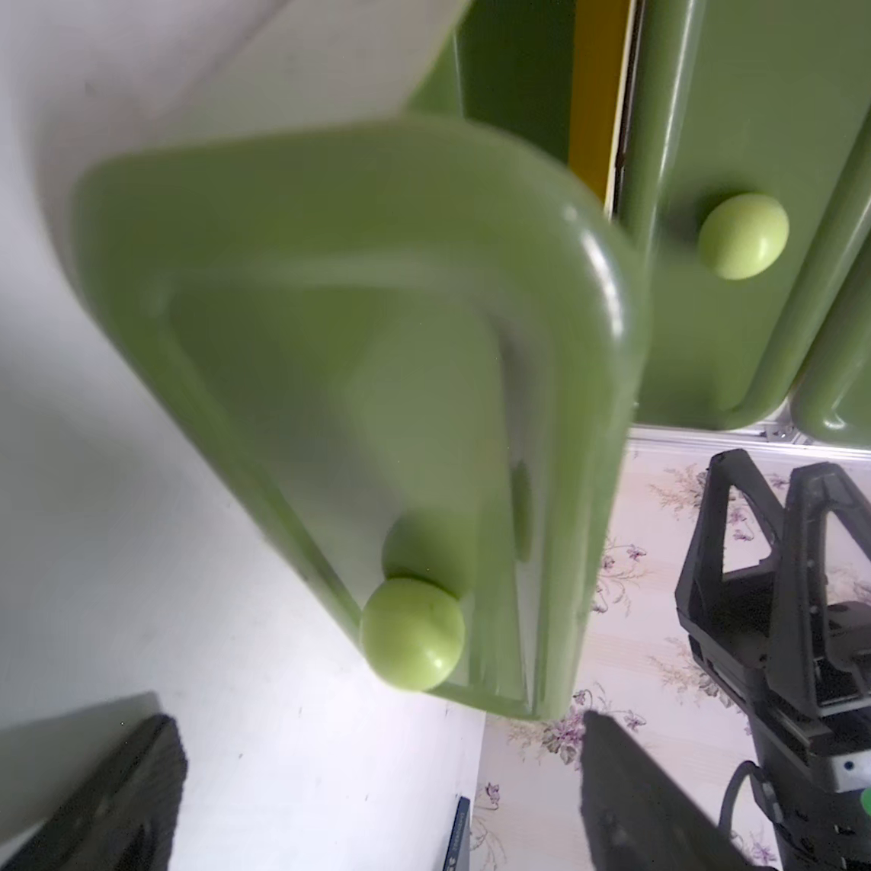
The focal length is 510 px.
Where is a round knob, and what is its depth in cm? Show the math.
Position in the image: (744, 230)
Edges: (720, 203), (767, 267)
Size in pixels = √((767 - 720)² + (267 - 203)²) = 79 px
Real size ≈ 2.3 cm
Distance = focal length · real size / size in pixels = 510 · 2.3 / 79 = 14.8 cm
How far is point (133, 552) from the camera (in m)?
0.084
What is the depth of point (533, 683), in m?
0.137
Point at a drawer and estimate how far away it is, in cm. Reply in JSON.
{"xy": [784, 97], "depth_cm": 14.0}
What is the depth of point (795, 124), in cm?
14.4
